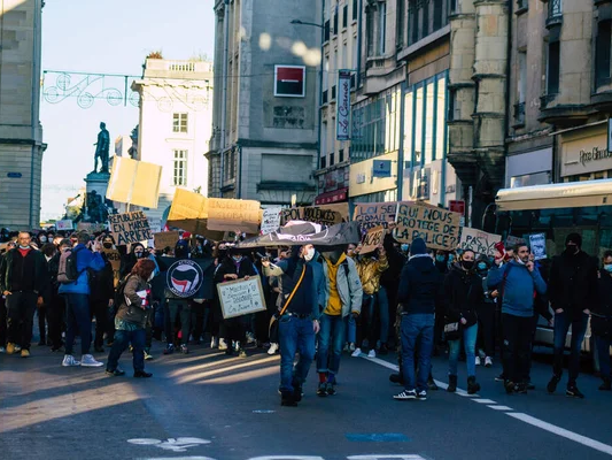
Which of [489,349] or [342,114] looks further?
[342,114]

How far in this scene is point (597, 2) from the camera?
31902 millimetres

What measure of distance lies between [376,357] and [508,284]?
5.73 m

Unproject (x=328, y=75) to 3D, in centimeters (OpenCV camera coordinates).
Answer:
(110, -737, 6699)

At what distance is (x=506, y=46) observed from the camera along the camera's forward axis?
38820 mm

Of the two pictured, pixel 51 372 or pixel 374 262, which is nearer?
pixel 51 372

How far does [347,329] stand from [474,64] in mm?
18988

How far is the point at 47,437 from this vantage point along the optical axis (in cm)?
1203

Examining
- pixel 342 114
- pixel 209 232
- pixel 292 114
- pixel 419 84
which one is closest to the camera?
pixel 209 232

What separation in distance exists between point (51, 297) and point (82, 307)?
273 cm

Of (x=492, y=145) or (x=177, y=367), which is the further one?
(x=492, y=145)

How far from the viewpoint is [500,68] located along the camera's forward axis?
1527 inches

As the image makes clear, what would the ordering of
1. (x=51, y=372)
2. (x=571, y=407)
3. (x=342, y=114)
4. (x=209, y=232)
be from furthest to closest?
1. (x=342, y=114)
2. (x=209, y=232)
3. (x=51, y=372)
4. (x=571, y=407)

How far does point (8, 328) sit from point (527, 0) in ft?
68.1

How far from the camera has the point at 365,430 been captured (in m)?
12.7

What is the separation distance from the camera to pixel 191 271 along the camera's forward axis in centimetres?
2340

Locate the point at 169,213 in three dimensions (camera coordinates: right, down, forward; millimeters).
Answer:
(-3220, -392, 33097)

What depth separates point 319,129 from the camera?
69247 mm

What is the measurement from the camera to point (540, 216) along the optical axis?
77.1 ft

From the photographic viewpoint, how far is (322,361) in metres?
16.1

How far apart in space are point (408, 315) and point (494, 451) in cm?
430

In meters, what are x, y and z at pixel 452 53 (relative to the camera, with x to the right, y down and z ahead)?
(4.28, -5.14, 40.86)

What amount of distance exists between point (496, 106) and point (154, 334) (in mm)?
15801
